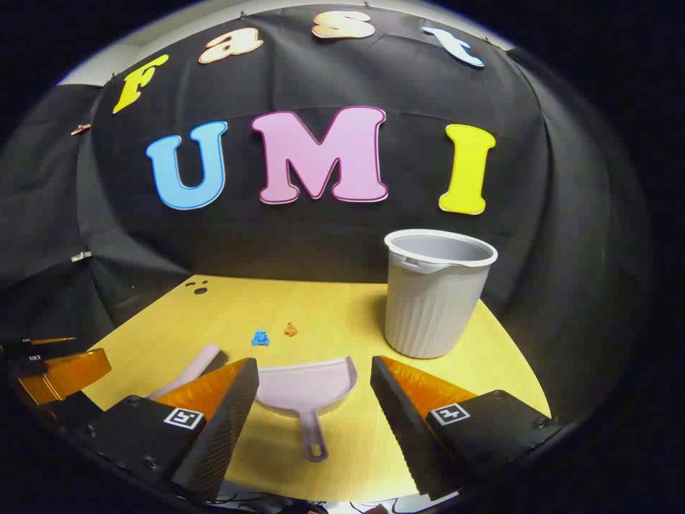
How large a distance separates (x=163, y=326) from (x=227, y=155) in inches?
23.96

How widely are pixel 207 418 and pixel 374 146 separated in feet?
2.116

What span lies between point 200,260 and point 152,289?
10.72 inches

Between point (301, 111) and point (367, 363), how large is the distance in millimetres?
711

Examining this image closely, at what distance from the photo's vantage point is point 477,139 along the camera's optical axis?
0.482 m

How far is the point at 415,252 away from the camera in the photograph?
0.519 meters

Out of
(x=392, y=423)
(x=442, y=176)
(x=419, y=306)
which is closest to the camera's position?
(x=392, y=423)

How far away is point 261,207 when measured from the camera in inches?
25.25

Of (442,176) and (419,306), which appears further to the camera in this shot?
(442,176)

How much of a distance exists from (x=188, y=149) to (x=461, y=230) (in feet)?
2.933

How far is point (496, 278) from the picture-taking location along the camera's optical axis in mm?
699

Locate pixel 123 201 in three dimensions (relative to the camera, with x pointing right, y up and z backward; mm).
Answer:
(-889, 278, -586)

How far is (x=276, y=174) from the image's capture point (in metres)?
0.586

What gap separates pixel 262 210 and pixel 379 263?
41.7 cm

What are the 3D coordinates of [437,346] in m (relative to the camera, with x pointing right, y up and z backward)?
(0.196, -0.199, -0.399)

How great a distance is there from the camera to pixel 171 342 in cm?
42.2

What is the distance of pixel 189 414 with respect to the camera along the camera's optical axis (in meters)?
0.054

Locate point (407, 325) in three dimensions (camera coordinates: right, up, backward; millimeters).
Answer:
(129, -148, -409)

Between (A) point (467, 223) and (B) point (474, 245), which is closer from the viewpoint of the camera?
(B) point (474, 245)

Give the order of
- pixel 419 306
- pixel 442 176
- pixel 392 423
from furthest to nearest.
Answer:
pixel 442 176, pixel 419 306, pixel 392 423

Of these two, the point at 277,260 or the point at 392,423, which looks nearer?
the point at 392,423

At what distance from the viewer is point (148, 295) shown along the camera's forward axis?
0.668 meters

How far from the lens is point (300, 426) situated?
26.7 cm
